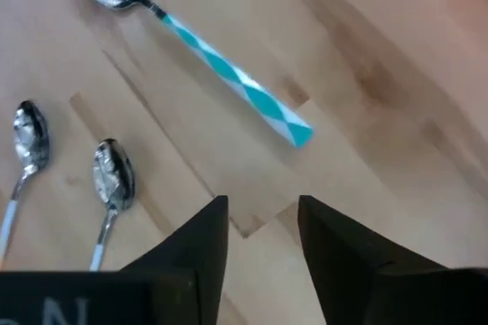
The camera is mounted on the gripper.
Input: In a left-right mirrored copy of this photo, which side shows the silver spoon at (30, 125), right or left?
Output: right
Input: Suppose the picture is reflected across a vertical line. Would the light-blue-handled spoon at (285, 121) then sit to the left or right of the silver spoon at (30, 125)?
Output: left
